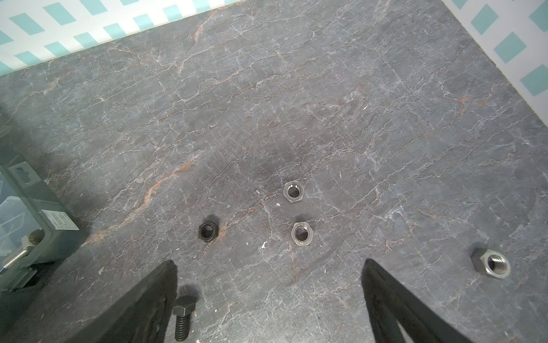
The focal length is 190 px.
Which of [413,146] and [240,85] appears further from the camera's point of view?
[240,85]

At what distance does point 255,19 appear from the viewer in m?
0.343

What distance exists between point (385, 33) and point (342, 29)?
67 mm

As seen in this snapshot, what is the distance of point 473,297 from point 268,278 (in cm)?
20.7

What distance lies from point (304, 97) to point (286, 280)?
0.742ft

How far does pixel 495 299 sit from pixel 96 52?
0.653 m

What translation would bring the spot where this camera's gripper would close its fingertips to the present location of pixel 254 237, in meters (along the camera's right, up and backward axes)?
(-0.016, -0.032, -0.135)

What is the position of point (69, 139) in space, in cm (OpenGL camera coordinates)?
(-31.2, 3.5, -29.9)

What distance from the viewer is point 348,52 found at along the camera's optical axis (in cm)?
30.2

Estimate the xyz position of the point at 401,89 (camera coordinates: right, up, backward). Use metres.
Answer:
(0.188, 0.099, -0.273)

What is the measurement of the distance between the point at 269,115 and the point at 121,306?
0.813 feet

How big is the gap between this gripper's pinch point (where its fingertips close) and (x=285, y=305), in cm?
14.5

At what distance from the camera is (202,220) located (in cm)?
24.2

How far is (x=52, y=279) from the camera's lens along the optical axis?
0.236 m

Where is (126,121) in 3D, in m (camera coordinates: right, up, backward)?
(-0.224, 0.062, -0.300)

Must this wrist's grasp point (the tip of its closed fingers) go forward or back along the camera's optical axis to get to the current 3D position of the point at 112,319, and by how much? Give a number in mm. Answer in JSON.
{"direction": "back", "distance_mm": 37}

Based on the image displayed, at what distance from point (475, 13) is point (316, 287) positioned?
478 millimetres

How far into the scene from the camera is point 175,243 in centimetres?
23.6

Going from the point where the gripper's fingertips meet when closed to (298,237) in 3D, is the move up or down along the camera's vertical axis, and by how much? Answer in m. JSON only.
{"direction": "down", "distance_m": 0.030}

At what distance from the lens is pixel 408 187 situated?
231 mm

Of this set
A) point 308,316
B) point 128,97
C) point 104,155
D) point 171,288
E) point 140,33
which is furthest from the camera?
point 140,33

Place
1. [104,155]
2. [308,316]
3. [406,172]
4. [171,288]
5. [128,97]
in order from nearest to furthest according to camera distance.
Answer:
[171,288] < [308,316] < [406,172] < [104,155] < [128,97]

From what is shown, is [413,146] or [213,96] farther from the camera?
[213,96]

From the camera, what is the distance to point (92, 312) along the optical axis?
221 millimetres

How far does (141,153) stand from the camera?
28.0cm

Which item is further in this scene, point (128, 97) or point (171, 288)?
point (128, 97)

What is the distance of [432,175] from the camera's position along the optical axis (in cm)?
23.3
